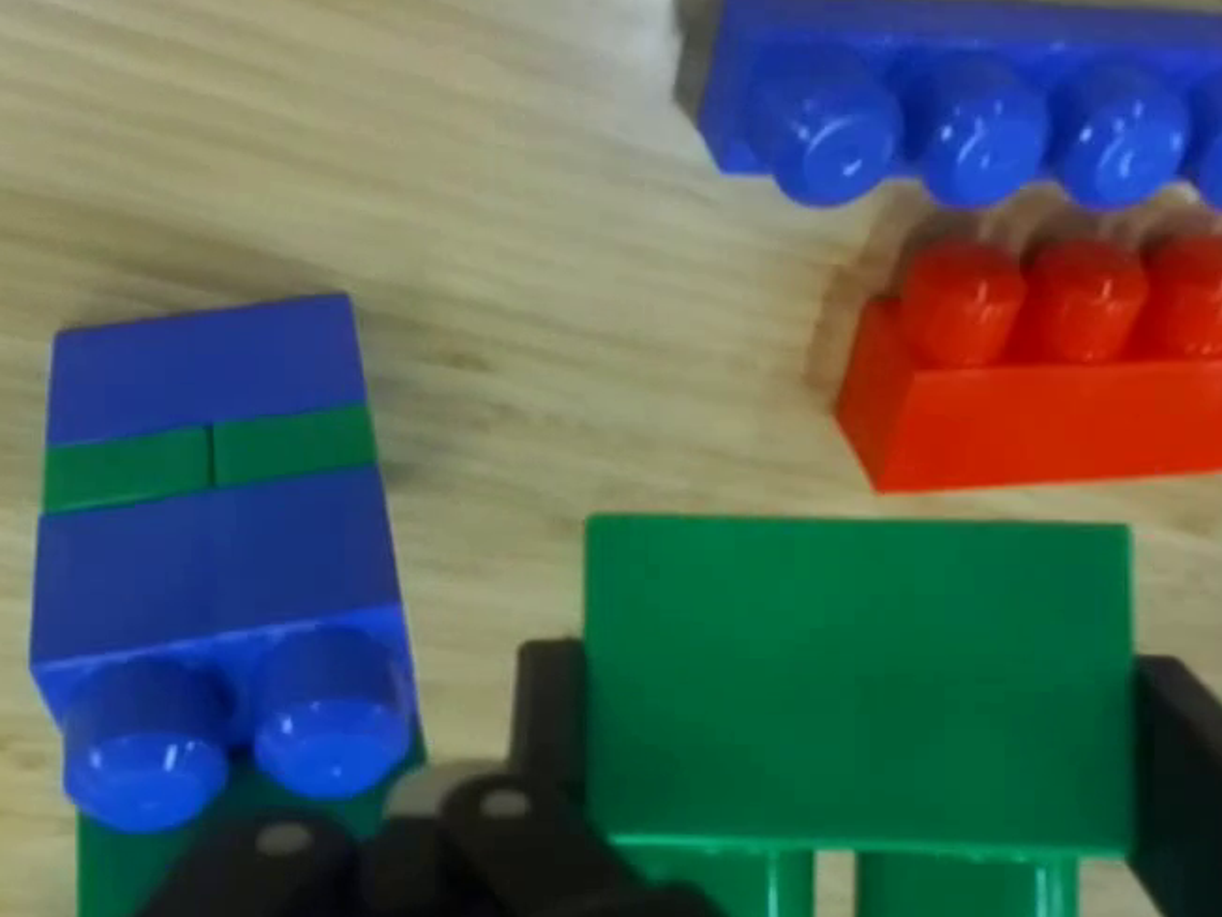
(1) How wide does the hand have to open to take the thick green block located at (x=861, y=674) in centimetres? Reply in plain English.
Solution: My estimate is 3.6 cm.
(2) Depth reading at the four-studded blue block located at (x=968, y=96) in centimetres? Reply in plain English.
Solution: Somewhere near 26.6 cm.
(3) How long is the thick green block located at (x=861, y=674), as best you can tell in centimetres? Reply in plain English.
Solution: I make the thick green block located at (x=861, y=674) about 6.0 cm.
(4) From this vantage point, how far off is the blue brick located at (x=203, y=368) in centimetres? Reply in plain English.
Solution: Somewhere near 28.3 cm.
